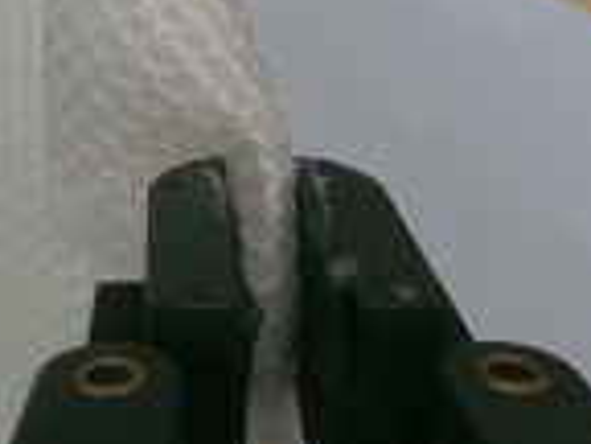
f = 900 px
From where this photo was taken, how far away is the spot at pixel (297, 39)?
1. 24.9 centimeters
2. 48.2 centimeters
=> 1. 24.9 centimeters
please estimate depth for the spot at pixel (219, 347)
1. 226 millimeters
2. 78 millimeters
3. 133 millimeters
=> 2. 78 millimeters
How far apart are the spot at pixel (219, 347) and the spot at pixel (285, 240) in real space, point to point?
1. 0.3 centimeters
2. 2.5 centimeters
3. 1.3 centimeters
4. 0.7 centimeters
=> 2. 2.5 centimeters
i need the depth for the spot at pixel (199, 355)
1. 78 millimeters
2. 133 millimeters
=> 1. 78 millimeters
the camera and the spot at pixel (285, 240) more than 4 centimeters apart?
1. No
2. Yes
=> 2. Yes
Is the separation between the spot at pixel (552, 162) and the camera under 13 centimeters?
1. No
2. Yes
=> 1. No
